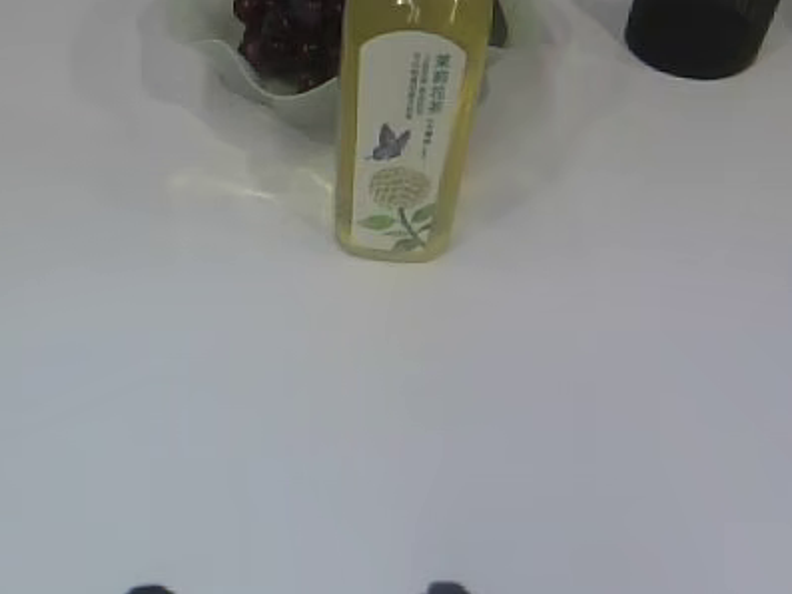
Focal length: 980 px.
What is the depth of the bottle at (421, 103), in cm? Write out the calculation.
Real size ~ 5.7 cm
Endpoints: (342, 98), (474, 107)
Apparent size = sqrt((474 - 342)**2 + (107 - 98)**2) = 132 px
Distance = focal length * real size / apparent size = 980 * 5.7 / 132 = 42.3 cm
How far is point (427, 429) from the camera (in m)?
0.43
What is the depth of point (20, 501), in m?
0.41
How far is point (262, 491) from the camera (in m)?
0.41
